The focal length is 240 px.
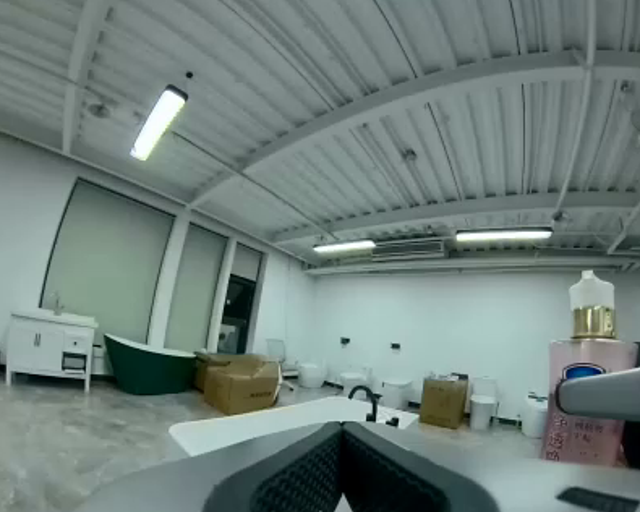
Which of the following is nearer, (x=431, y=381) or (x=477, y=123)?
(x=477, y=123)

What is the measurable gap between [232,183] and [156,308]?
6.731 ft

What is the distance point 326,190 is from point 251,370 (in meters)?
2.456

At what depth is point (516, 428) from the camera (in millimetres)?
2268

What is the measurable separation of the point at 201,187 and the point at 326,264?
10.091ft

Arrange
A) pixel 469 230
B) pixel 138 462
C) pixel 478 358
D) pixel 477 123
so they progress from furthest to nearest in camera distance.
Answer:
pixel 478 358
pixel 469 230
pixel 477 123
pixel 138 462

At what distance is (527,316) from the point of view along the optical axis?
2942 millimetres

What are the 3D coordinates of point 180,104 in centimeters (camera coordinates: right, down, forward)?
(-100.8, -114.0, 160.5)

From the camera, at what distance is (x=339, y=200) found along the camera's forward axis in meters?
3.352

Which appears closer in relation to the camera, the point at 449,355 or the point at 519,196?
the point at 519,196

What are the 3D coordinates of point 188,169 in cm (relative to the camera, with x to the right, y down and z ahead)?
(-168.8, -117.0, 303.0)

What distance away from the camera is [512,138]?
1724mm

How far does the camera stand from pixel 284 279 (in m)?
5.095

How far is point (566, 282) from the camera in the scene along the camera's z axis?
273.0cm

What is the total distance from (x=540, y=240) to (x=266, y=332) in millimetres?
4994

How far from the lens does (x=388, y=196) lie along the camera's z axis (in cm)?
303.3

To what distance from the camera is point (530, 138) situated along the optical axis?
5.363 feet
